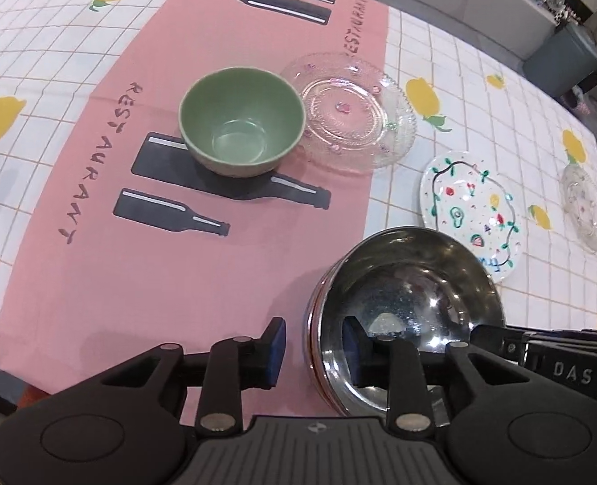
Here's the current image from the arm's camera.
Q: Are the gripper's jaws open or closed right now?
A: The gripper is open.
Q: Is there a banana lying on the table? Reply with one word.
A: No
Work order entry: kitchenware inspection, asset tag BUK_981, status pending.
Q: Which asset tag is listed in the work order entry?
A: The asset tag is BUK_981.
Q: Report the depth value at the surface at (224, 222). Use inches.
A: 10.4 in
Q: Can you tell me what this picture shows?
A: A black gripper reaches over a shiny metal pot on a table with a pink printed runner, a bowl and some plates.
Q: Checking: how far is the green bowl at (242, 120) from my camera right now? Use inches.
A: 11.0 in
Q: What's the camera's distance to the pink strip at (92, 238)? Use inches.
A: 9.3 in
